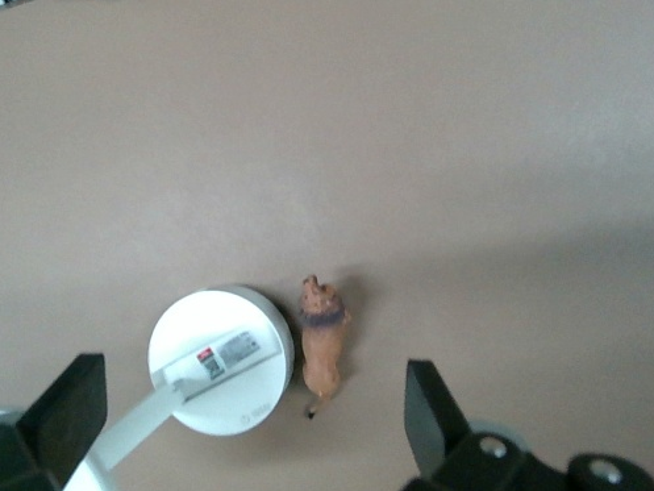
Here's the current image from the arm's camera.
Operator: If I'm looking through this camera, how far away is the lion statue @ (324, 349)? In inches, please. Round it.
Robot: 15
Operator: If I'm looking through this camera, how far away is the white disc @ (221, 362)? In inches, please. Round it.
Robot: 17
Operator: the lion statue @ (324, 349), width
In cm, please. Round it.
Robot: 3
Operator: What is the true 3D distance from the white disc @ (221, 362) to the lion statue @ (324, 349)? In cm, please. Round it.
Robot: 10
